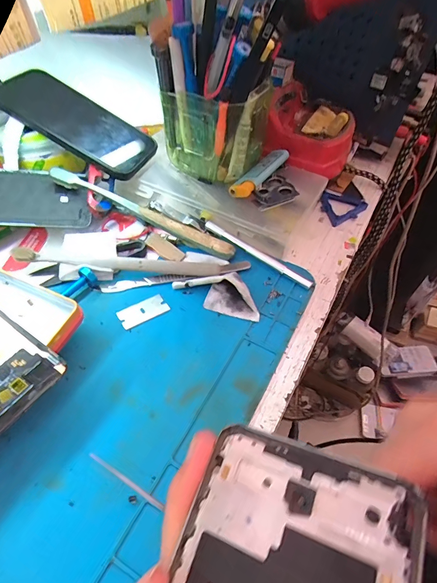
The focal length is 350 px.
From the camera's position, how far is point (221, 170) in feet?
1.090

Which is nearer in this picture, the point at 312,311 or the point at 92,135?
the point at 312,311

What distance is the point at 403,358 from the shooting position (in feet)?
3.800

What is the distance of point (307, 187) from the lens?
1.200 feet

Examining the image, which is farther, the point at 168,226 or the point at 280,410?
the point at 168,226

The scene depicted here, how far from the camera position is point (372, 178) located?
1.329 feet

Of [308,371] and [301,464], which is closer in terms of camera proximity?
[301,464]

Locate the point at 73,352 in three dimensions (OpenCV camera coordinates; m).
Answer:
(-0.107, 0.045, 0.254)

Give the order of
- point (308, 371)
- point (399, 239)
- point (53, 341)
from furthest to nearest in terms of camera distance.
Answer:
1. point (308, 371)
2. point (399, 239)
3. point (53, 341)

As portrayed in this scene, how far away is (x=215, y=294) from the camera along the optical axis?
0.290m

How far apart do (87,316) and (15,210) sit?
0.116m

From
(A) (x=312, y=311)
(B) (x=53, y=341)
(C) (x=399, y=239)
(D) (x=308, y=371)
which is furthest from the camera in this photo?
(D) (x=308, y=371)

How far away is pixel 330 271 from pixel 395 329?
104.0cm

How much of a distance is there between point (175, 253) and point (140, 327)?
0.273 ft

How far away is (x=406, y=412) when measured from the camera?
0.204 meters

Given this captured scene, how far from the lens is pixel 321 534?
0.110 m

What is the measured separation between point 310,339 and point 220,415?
95mm

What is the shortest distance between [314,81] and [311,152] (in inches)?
4.47

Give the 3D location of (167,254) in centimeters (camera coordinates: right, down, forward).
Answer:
(-4.7, -3.3, 32.1)

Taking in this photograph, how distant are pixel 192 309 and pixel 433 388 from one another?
1176 mm

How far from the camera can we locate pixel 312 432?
3.337 feet

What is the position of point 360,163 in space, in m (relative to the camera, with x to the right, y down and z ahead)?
(0.174, -0.156, 0.438)

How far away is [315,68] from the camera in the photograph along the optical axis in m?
0.396
